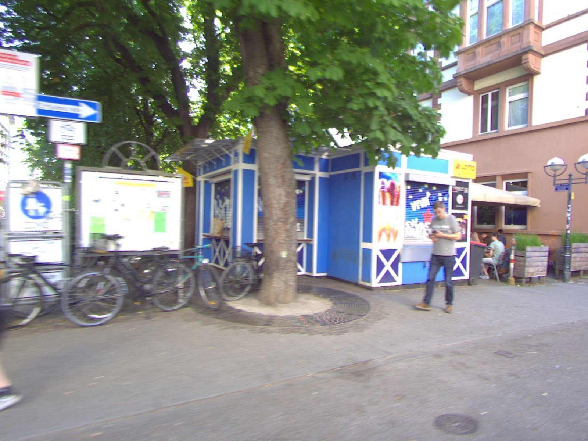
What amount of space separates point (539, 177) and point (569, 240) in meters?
3.24

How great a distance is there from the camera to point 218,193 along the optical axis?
31.9 feet

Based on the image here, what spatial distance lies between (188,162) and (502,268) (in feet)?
32.5

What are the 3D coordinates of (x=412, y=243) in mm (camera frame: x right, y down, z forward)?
(2603, 498, 8079)

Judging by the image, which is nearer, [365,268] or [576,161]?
[365,268]

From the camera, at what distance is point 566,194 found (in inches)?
513

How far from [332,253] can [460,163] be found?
3.71m

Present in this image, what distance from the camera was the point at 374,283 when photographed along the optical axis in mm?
7705

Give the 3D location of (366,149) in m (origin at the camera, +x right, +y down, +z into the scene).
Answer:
(1.46, -1.36, 7.32)

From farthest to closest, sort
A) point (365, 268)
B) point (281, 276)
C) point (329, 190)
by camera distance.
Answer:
1. point (329, 190)
2. point (365, 268)
3. point (281, 276)

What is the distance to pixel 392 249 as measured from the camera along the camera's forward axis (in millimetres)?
7913

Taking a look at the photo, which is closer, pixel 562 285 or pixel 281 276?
pixel 281 276

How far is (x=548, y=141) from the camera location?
13.3 m

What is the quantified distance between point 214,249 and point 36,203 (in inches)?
214

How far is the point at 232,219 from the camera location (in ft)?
25.7

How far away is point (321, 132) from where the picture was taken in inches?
242

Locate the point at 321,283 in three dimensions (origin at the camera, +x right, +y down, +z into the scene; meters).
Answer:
(0.66, 1.47, 8.81)

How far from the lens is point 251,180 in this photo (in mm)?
7878

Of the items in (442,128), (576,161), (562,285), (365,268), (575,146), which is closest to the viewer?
(442,128)

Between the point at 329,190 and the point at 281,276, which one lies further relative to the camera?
the point at 329,190

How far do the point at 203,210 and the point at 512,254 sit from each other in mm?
8589

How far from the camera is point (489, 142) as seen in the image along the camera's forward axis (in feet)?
50.5

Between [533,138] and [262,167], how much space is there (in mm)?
12539
